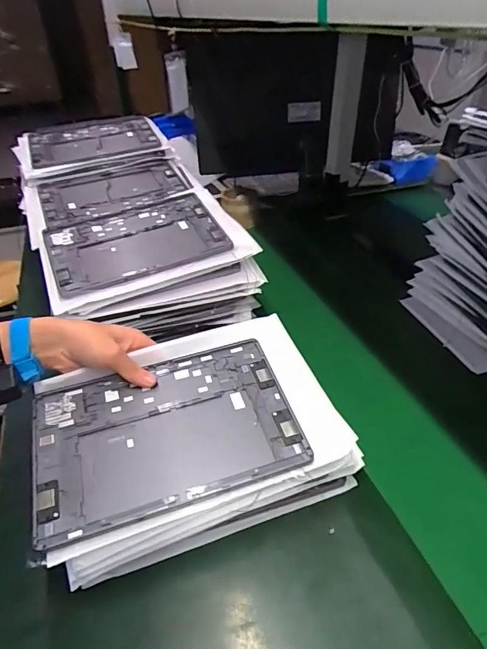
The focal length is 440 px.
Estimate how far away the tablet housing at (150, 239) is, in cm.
68.1
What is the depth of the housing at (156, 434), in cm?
44.5
